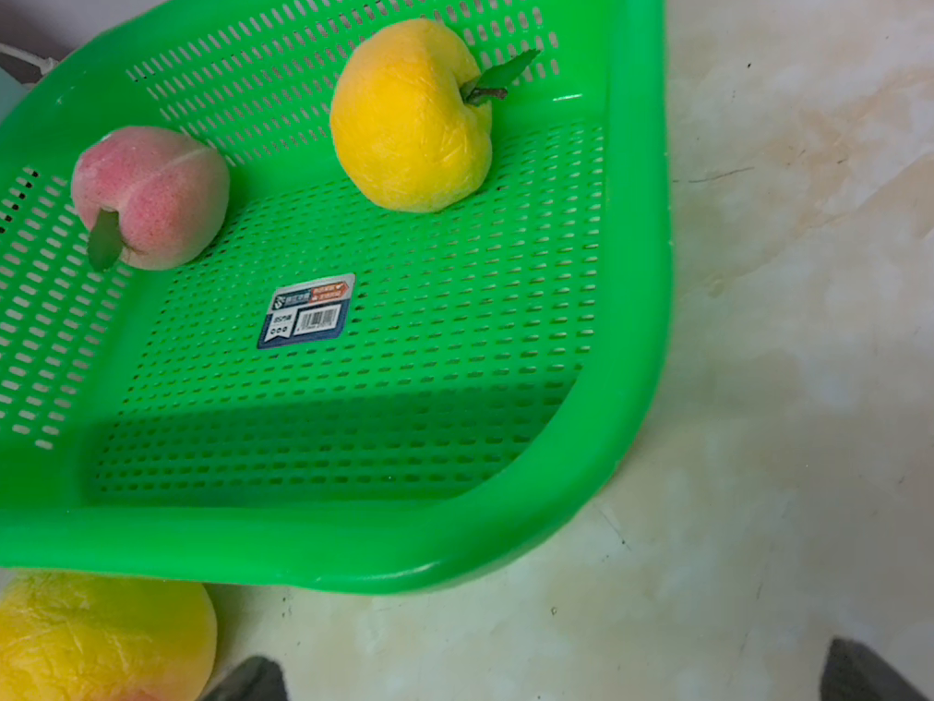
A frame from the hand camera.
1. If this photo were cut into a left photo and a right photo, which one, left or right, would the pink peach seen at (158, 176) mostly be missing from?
Right.
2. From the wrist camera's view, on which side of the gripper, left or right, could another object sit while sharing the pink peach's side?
Left.
